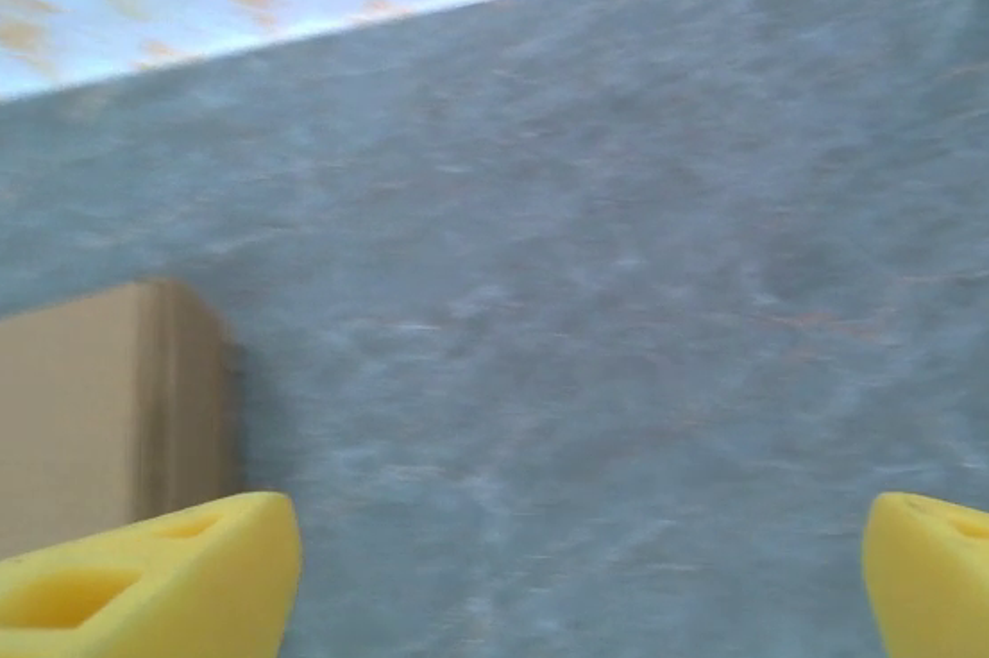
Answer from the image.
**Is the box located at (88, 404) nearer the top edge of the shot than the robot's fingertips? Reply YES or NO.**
YES

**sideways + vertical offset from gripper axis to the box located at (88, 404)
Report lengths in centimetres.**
17.4 cm left and 8.0 cm down

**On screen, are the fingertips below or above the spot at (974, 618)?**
above

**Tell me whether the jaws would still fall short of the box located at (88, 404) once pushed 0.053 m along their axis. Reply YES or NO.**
YES

